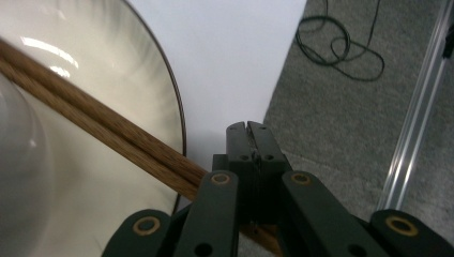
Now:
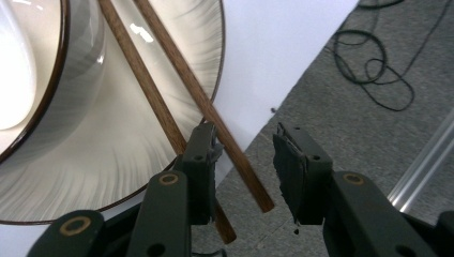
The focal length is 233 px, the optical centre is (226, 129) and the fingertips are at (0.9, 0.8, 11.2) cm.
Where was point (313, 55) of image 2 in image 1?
[280, 63]
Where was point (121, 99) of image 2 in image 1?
[93, 176]
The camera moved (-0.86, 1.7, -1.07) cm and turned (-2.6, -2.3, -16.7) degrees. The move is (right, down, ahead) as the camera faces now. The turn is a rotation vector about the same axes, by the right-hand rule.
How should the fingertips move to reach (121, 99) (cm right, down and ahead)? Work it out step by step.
Match in image 1: (93, 176)
Lens distortion: small
Corrected for the turn = (93, 176) rotated by (2.6, 2.3, 16.7) degrees = (99, 127)
Parallax in y = 127 - 99 = 28 px
Pixels from centre = 127 - 129 = -2 px
Depth = (focal length · move down - pixels from centre · move ahead) / parallax = (233 · 1.7 - (-2) · (-1.07)) / 28 = (396.1 - 2.14) / 28 = 393.96 / 28 = 14.1 cm
Right of the camera = (x - centre x) · depth / focal length = (121 - 226) · 14.1 / 233 = -6.4 cm
Down from the camera = (y - centre y) · depth / focal length = (99 - 129) · 14.1 / 233 = -1.8 cm
From the fingertips = (right, down, depth) - fingertips = (-6.4, -1.8, 14.1) - (0.9, 0.8, 11.2) = (-7.3, -2.6, 2.9) cm
Would closing now pinch that exact spot? no
